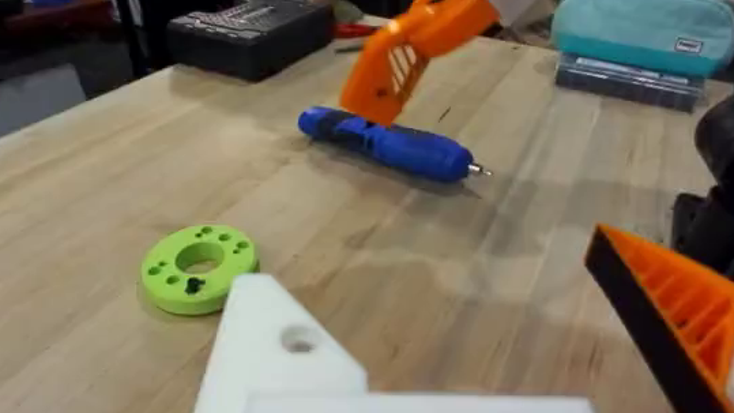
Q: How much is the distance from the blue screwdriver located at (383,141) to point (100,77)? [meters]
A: 2.765 meters
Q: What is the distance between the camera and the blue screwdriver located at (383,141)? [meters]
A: 0.524 meters
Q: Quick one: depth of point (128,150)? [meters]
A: 0.559 meters
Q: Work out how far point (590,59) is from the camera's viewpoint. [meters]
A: 0.737 meters
